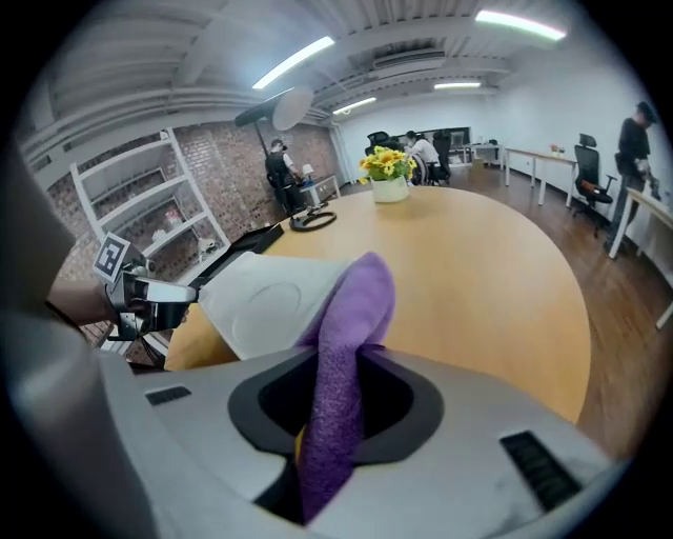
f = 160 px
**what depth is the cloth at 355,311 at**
99 millimetres

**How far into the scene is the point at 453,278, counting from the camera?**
195 millimetres

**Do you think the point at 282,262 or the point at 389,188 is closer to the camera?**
the point at 282,262

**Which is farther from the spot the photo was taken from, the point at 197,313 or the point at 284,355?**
the point at 197,313

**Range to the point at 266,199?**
2725 millimetres

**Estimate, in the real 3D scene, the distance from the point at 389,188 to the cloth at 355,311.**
505 millimetres

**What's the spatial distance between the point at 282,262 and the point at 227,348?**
178 millimetres

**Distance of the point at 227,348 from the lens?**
213 millimetres

